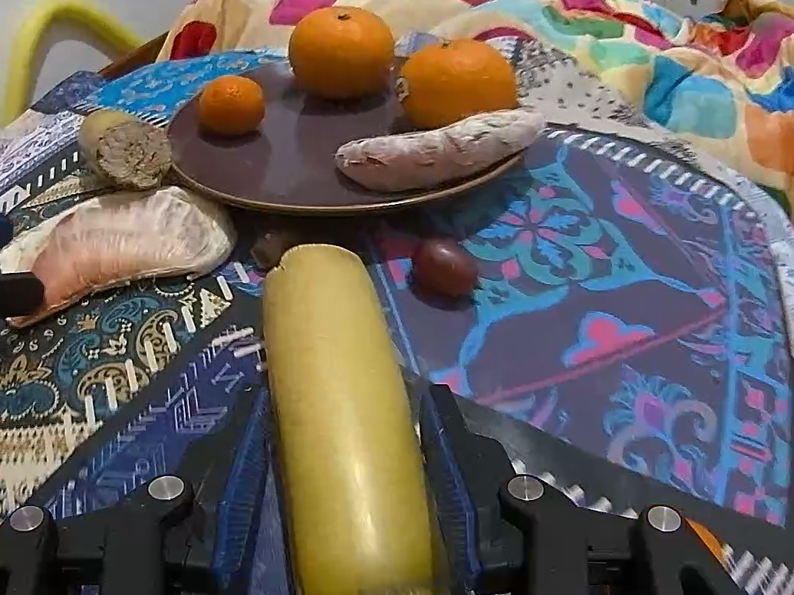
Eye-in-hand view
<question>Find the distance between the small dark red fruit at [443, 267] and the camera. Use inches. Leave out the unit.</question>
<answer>6.4</answer>
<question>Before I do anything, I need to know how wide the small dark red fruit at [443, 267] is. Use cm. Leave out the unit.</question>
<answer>2.5</answer>
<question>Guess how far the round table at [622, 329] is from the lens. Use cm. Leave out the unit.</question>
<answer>15.5</answer>
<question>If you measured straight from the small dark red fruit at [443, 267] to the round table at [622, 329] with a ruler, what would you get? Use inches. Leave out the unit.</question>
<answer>2.9</answer>
